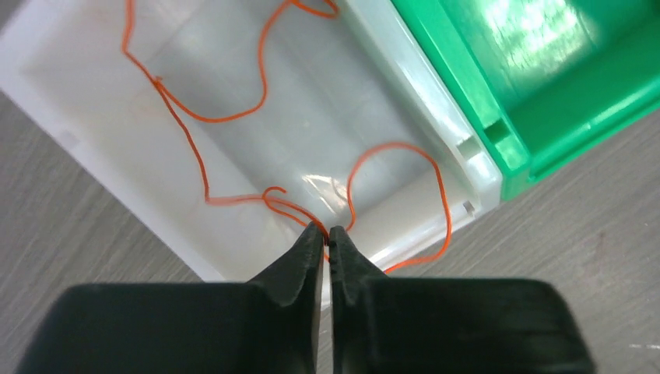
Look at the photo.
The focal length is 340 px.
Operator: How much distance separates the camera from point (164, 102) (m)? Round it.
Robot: Roughly 0.18m
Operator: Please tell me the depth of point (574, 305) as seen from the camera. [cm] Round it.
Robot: Roughly 23cm
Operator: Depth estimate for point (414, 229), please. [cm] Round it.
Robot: Roughly 17cm
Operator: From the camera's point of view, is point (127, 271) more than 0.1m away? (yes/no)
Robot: Yes
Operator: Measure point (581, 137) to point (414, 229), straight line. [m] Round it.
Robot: Roughly 0.08m
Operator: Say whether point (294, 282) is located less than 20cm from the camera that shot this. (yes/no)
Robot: Yes
